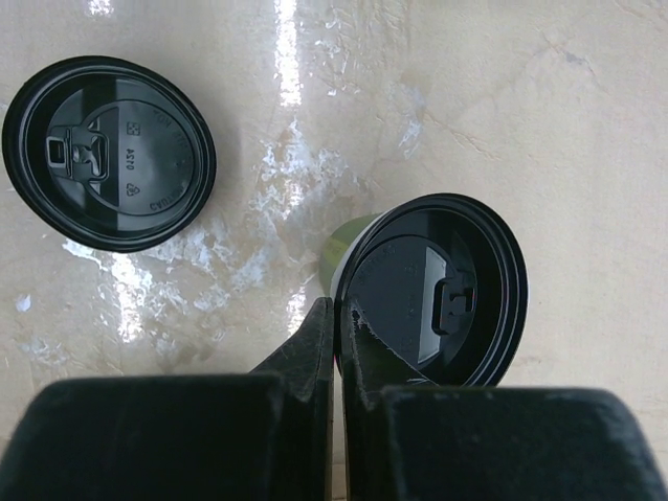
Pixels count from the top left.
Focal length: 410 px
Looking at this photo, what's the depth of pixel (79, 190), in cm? 21.0 cm.
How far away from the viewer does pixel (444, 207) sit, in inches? 6.3 in.
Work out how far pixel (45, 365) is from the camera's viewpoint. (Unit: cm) 24.4 cm.
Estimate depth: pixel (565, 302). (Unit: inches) 12.2 in.
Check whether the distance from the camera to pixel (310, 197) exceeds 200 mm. Yes.
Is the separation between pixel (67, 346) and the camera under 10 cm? No.
